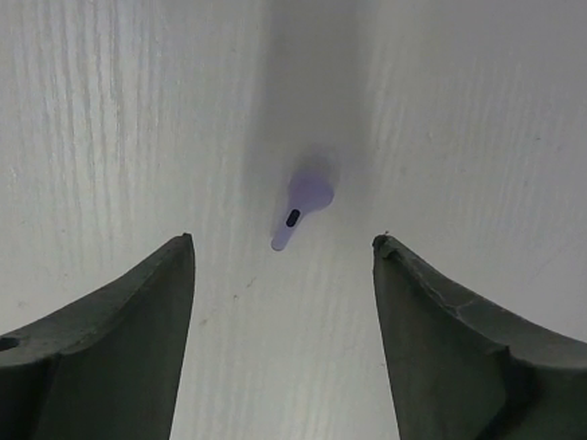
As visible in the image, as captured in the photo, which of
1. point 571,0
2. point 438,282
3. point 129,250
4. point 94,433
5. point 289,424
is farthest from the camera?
point 289,424

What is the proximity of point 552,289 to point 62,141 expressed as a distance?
0.198 metres

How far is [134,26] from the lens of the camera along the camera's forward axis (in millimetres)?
165

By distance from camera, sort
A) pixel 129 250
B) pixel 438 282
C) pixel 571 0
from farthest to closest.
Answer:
pixel 129 250 → pixel 571 0 → pixel 438 282

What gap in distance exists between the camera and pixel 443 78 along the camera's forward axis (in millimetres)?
177

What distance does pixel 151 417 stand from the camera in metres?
0.104

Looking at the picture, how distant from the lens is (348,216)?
0.198 meters

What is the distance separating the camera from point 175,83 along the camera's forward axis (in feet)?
0.570

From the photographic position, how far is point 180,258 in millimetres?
129

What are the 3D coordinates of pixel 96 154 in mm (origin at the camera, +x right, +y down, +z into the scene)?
(-70, -23, 183)

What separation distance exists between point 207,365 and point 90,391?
0.518 feet

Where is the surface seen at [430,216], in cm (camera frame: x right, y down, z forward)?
(5.2, -0.1, 19.9)

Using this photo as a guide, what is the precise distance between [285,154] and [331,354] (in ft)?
0.299

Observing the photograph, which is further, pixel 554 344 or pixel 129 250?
pixel 129 250

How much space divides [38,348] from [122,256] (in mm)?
131

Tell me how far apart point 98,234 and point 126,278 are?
0.316 feet

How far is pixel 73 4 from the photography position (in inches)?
6.36

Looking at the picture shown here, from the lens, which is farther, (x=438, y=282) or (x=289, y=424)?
(x=289, y=424)

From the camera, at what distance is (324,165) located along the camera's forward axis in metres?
0.189

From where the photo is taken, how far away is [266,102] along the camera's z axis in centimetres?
17.8

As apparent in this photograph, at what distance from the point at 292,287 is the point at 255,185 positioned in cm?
4.6

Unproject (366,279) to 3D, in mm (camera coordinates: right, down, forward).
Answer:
(29, 23, 210)
